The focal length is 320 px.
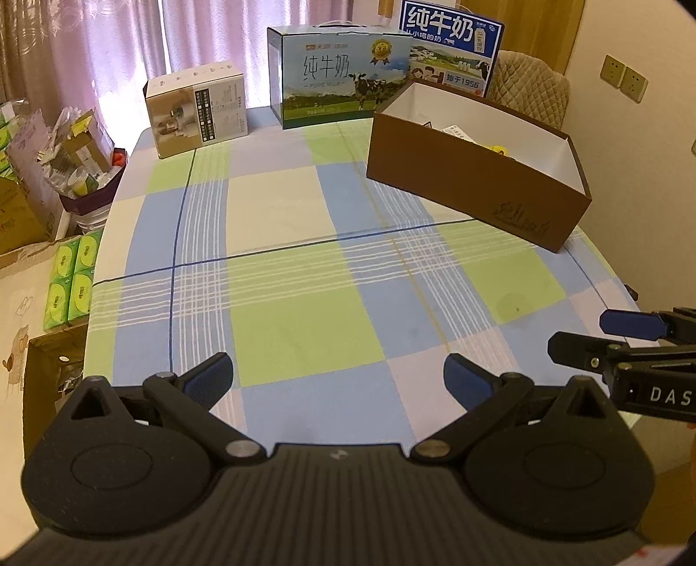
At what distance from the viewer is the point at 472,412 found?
0.241 feet

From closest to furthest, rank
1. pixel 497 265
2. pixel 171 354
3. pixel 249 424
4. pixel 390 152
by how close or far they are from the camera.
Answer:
1. pixel 249 424
2. pixel 171 354
3. pixel 497 265
4. pixel 390 152

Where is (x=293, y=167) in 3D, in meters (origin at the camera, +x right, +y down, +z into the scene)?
(-0.077, -0.185, 0.522)

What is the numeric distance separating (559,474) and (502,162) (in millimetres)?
431

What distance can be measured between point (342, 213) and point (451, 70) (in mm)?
476

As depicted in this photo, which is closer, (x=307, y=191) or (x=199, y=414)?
(x=199, y=414)

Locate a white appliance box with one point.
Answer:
(197, 112)

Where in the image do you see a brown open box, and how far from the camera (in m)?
[470, 182], 0.432 m

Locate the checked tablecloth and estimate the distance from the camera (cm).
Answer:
[304, 283], 38.0 cm

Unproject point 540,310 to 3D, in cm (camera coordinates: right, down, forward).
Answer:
(26.7, 4.4, 37.2)

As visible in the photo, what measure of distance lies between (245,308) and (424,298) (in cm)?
20.9

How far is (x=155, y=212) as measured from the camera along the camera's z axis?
438mm

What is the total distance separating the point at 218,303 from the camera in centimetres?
35.4

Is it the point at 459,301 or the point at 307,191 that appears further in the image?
the point at 307,191

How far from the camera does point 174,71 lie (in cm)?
110.8

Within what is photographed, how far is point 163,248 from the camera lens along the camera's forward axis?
0.398 metres

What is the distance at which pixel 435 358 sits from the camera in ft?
1.073

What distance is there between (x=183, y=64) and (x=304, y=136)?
1080 millimetres

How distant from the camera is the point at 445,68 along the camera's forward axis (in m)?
0.600

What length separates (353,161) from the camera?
0.543 meters
